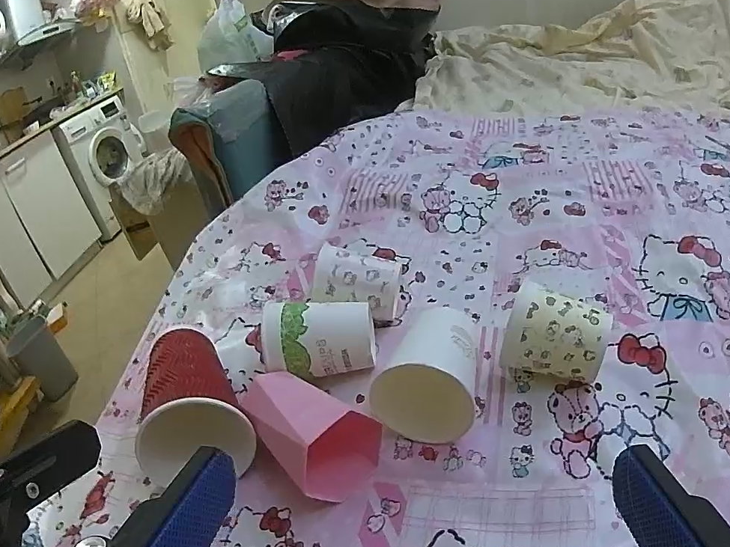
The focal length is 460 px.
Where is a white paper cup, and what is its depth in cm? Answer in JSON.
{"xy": [423, 396], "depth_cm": 29.3}
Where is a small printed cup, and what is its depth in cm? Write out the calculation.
Pixel: (555, 336)
Edges: (546, 375), (568, 296)
Size in pixels = √((568 - 546)² + (375 - 296)²) = 82 px
Actual size ≈ 5.8 cm
Depth = focal length · actual size / size in pixels = 460 · 5.8 / 82 = 32.5 cm
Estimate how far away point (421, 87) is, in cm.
102.8
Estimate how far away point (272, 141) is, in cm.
67.1
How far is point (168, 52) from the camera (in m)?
2.55
